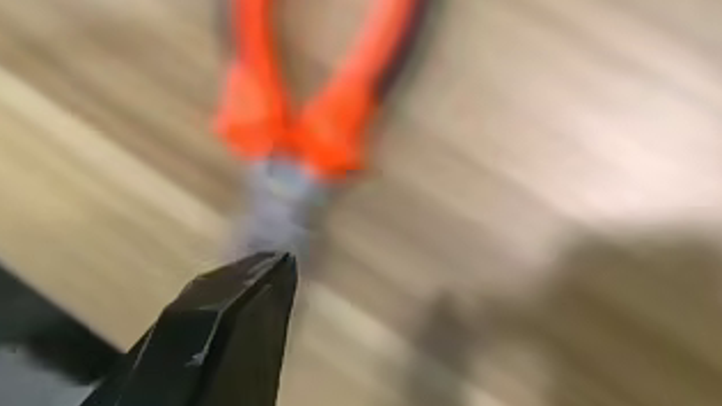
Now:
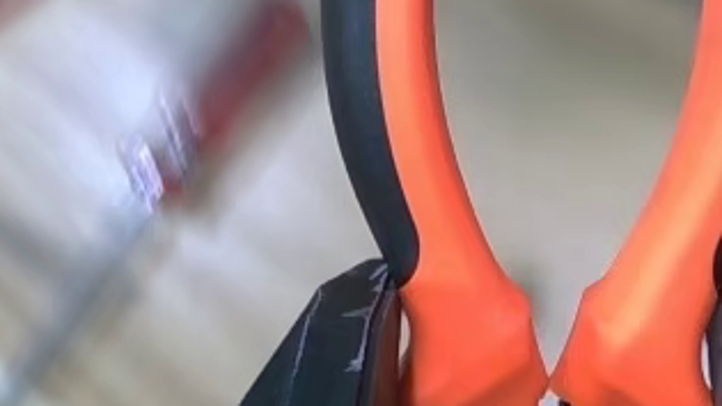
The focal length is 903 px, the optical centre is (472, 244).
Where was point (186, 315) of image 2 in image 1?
out of view
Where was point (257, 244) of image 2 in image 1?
out of view
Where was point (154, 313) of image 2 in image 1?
out of view
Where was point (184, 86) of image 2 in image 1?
out of view
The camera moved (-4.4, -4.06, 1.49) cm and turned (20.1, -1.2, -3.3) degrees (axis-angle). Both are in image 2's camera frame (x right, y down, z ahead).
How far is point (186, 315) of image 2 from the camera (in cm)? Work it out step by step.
Same point in image 1: out of view, so can't triangulate
Estimated depth ≈ 29.2 cm
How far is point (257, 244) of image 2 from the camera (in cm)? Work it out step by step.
Same point in image 1: out of view, so can't triangulate
Estimated depth ≈ 29.7 cm
